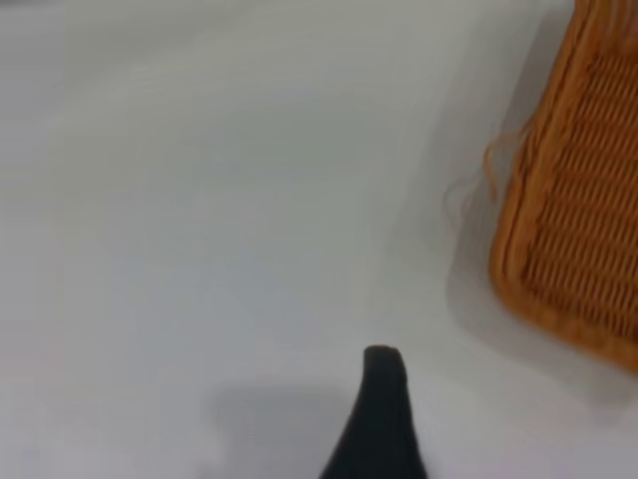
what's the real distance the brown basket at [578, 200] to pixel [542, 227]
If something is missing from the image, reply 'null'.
~3 cm
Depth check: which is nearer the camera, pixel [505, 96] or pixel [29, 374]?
Pixel [29, 374], it seems.
